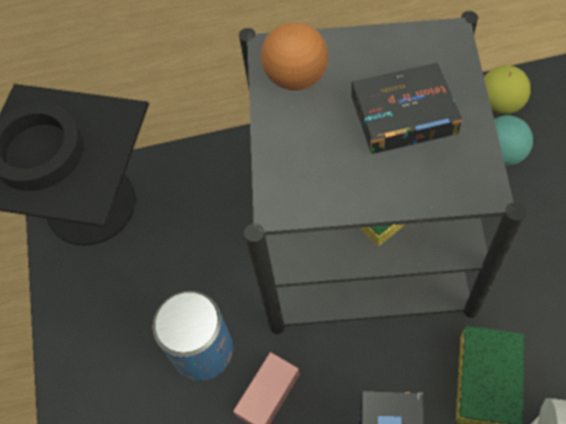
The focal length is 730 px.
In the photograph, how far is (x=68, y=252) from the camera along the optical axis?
0.976 metres

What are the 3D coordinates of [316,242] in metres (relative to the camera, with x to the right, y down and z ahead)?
(0.037, 0.033, 0.804)

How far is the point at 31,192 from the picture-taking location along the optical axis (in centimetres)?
85.4

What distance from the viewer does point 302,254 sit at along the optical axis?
2.619 feet

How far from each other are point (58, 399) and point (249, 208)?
12.96 inches

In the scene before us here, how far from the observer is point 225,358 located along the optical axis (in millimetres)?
865

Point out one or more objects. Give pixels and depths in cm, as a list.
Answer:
- can (193, 335): 79.7 cm
- ball (514, 138): 93.4 cm

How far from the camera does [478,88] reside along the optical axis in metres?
0.724

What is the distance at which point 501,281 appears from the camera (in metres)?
0.913

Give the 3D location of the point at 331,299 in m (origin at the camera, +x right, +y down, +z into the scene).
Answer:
(0.060, 0.108, 0.911)

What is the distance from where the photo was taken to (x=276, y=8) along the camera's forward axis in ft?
6.601

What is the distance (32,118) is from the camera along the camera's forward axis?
2.894 feet

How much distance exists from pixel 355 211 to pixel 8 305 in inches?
47.90
